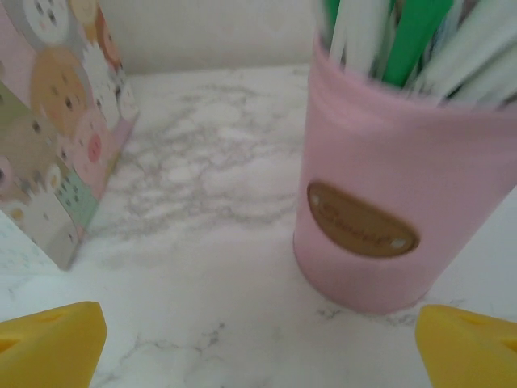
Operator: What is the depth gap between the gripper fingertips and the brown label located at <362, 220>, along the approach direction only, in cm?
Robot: That'd be 5.8 cm.
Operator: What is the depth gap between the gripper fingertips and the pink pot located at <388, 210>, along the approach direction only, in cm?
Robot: That'd be 5.0 cm.
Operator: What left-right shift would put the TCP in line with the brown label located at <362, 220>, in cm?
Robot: Probably 4.6 cm right.
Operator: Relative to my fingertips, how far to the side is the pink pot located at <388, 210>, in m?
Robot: I'd say 0.053 m right.
